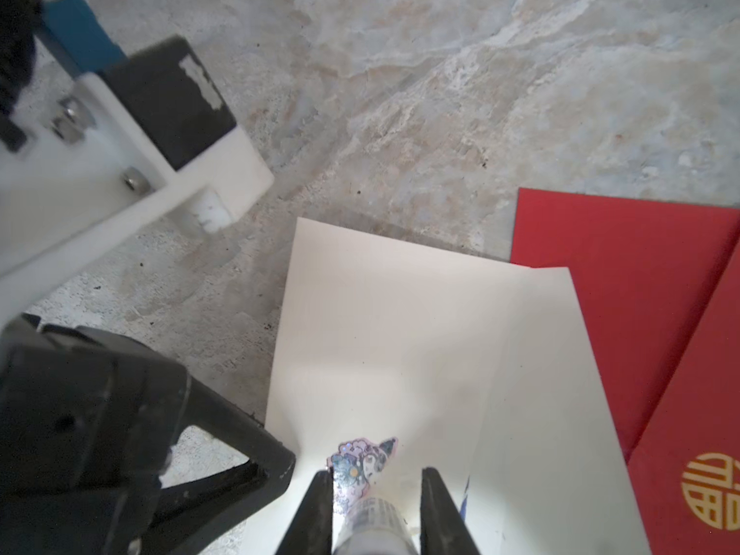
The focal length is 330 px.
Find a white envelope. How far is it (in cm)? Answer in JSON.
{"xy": [432, 347], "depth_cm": 15.3}
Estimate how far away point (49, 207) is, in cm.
8.3
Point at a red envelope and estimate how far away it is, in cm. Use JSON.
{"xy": [683, 272], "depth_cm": 14.7}
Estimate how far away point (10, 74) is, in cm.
7.5
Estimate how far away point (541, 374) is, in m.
0.145
